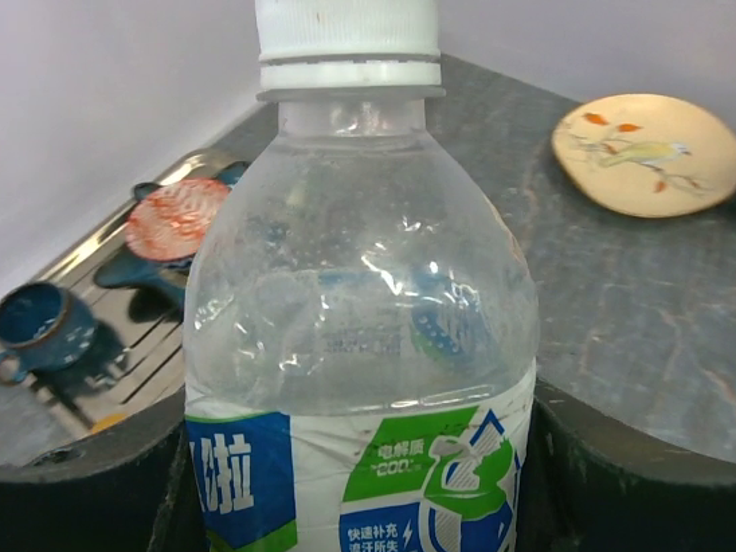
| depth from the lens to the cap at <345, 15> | 7.5 cm |
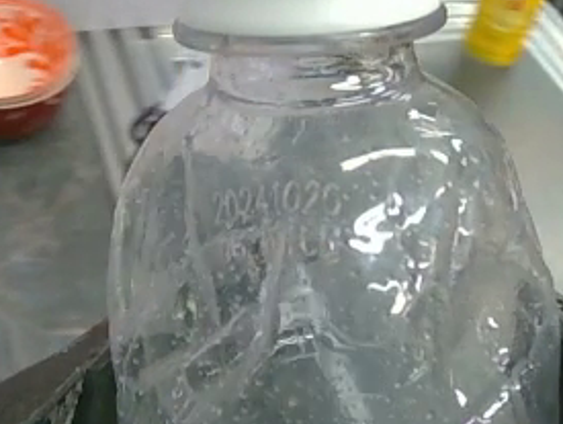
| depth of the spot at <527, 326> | 9.8 cm |
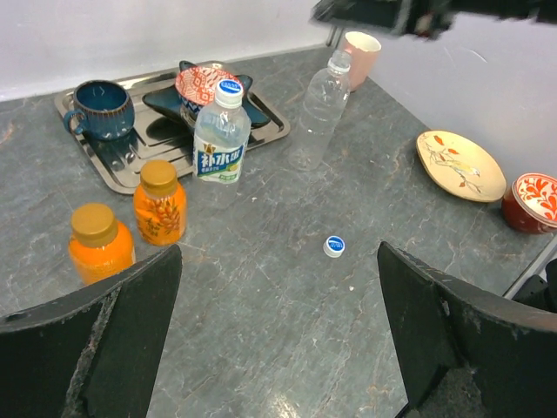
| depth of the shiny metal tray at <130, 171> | 52.1 cm |
